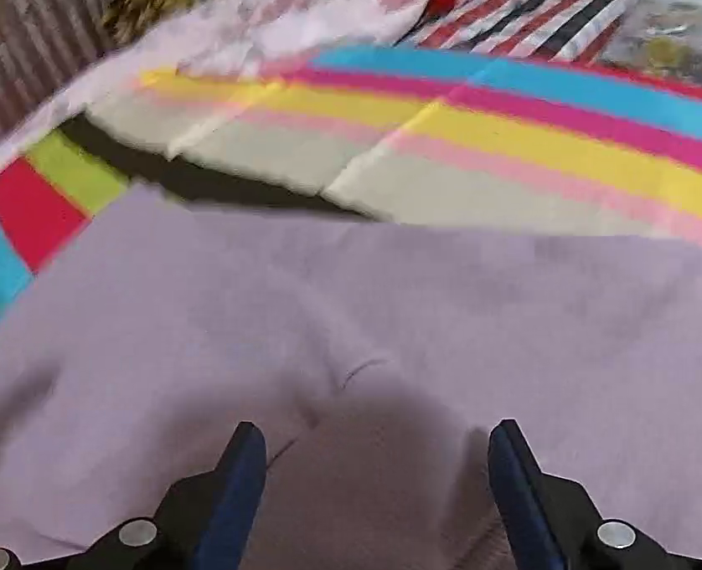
Prompt: What's the range from the camera to the surface at column 539, row 258?
[a] 14 inches [b] 8 inches
Response: b

Prompt: What's the range from the camera to the surface at column 633, row 353?
[a] 7 inches [b] 11 inches
Response: a

Prompt: What's the range from the camera to the surface at column 183, row 143?
[a] 16 inches [b] 9 inches
Response: a

Prompt: What's the range from the camera to the surface at column 409, row 190?
[a] 11 inches [b] 6 inches [c] 3 inches
Response: a

